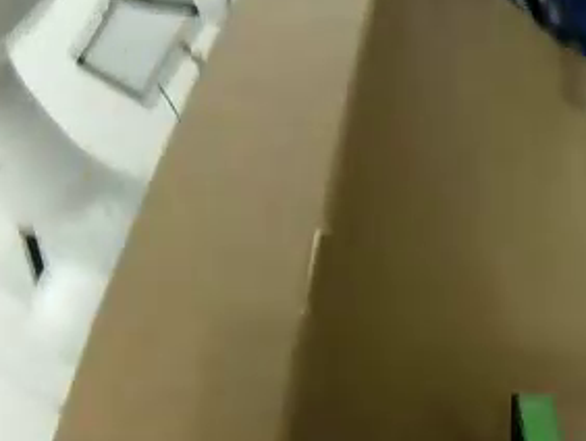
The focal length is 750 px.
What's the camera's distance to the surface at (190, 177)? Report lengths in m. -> 0.124
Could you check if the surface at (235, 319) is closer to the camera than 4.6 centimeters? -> no
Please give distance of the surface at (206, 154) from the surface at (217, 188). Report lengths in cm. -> 0.9
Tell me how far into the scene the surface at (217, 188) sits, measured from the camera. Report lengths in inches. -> 4.8
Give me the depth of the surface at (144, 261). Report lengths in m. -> 0.113
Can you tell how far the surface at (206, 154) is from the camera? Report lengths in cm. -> 12.8
